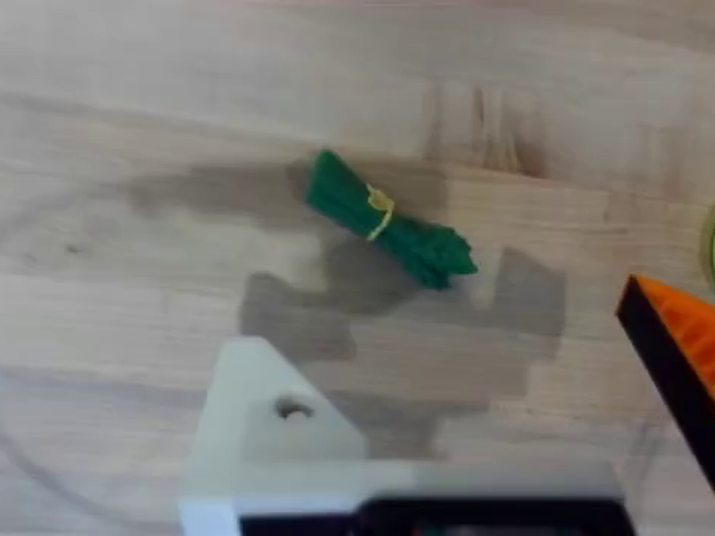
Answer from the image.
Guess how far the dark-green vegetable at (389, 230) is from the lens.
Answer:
28.2 cm
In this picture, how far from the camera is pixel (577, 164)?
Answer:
31.7 cm
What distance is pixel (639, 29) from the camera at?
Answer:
31.9 cm
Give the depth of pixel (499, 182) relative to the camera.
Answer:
31.1 cm
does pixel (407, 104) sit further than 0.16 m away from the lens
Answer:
Yes
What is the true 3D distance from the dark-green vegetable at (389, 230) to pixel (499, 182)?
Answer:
7.8 cm
